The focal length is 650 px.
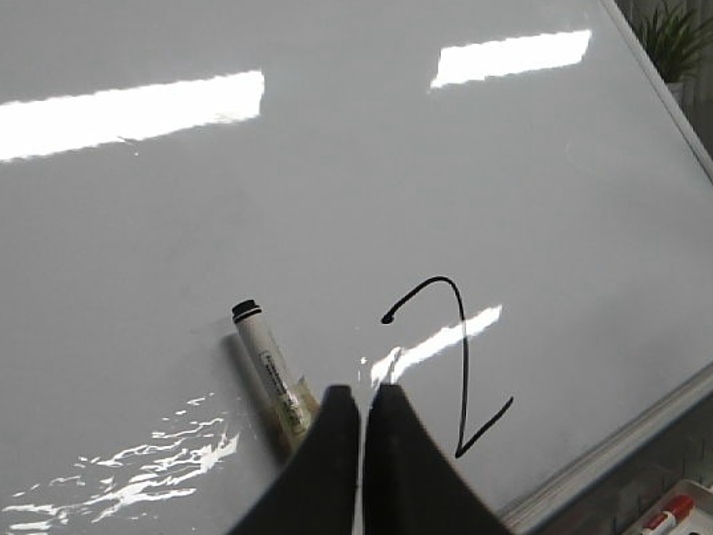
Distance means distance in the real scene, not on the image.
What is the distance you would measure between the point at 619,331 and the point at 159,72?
1.206 feet

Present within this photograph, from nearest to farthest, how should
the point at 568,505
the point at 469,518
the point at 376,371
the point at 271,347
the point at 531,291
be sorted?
the point at 469,518 < the point at 271,347 < the point at 376,371 < the point at 568,505 < the point at 531,291

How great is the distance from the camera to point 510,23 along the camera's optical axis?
1.851 feet

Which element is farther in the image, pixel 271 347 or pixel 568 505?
pixel 568 505

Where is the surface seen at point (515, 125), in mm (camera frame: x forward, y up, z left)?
(522, 114, -128)

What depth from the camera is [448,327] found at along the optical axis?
41.1 cm

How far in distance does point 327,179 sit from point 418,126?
0.097m

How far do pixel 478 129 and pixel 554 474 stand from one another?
0.251 meters

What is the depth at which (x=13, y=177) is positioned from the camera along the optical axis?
0.320m

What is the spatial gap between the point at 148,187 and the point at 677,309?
16.88 inches

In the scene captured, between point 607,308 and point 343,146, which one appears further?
point 607,308

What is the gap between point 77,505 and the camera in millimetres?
286

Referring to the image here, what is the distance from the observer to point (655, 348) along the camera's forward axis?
0.508 m

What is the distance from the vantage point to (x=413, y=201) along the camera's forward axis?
43.9 cm

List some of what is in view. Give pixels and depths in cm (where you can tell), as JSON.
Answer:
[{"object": "marker", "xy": [272, 372], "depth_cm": 33.3}, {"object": "potted plant", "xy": [677, 36]}]

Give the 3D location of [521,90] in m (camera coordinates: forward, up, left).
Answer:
(0.542, 0.147, -0.137)

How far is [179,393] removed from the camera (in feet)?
1.053

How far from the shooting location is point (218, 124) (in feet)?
1.269
